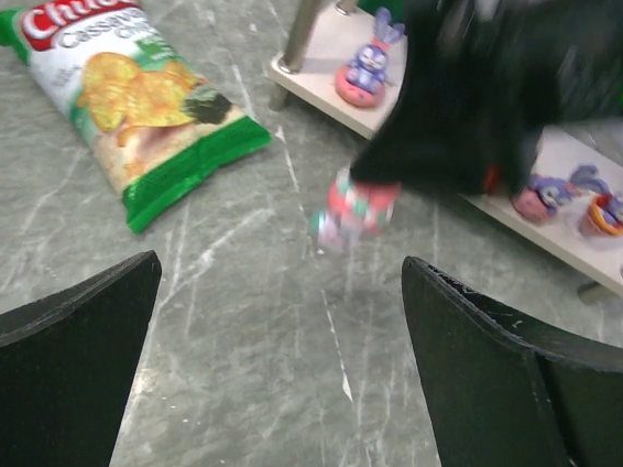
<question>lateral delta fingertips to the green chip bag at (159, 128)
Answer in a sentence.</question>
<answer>The lateral shift required before the jaws line up with the green chip bag at (159, 128) is 12.7 cm to the left.</answer>
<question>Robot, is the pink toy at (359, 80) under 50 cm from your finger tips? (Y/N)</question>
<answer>Y</answer>
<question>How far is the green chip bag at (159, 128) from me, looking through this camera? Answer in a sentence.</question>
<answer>The z-distance from the camera to the green chip bag at (159, 128) is 40.9 cm.</answer>
